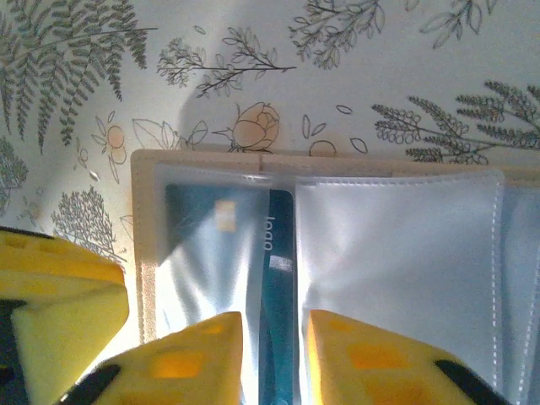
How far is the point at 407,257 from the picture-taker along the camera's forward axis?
9.4 centimetres

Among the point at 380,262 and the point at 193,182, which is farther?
the point at 193,182

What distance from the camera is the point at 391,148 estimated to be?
0.323 feet

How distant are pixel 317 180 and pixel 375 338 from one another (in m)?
0.049

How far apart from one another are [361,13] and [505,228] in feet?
0.241

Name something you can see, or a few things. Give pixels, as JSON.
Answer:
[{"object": "end clear pocket", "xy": [202, 278]}]

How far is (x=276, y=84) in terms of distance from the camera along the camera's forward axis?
0.112 meters

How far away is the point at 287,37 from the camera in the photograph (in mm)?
108

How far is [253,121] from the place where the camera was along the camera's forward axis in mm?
117

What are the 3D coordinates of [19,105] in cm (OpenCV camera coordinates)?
(-13.8, -5.3, 17.8)

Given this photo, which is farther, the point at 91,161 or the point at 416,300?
the point at 91,161

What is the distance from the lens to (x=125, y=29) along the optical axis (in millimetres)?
138

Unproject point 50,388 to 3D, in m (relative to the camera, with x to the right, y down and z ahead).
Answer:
(-0.063, 0.052, 0.092)

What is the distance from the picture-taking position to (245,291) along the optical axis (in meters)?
0.118

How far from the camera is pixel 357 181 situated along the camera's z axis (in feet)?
0.321

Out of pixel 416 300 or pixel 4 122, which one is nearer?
pixel 416 300

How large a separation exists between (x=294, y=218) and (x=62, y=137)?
0.134 m

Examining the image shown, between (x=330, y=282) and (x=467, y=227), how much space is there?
0.139ft
